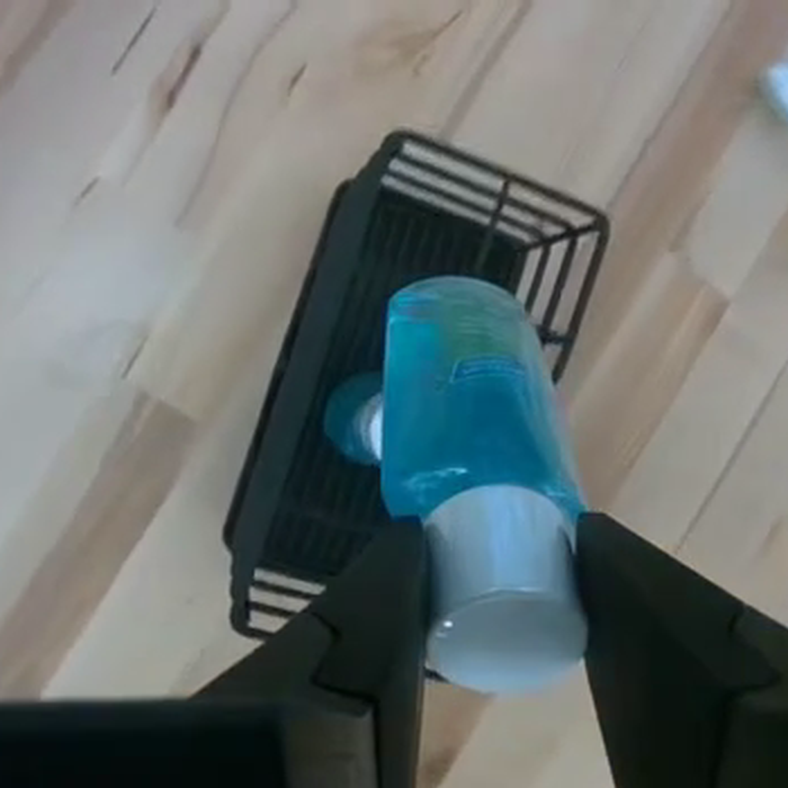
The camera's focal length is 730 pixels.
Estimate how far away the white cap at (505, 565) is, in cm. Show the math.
Actual size ≈ 2.8 cm
Opposite edges: (504, 487), (508, 692)
Apparent size = sqrt((508 - 504)^2 + (692 - 487)^2) = 205 px
Distance from the camera = focal length * actual size / apparent size = 730 * 2.8 / 205 = 10.0 cm
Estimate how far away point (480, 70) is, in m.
0.309
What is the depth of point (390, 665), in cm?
6.4
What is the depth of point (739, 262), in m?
0.350
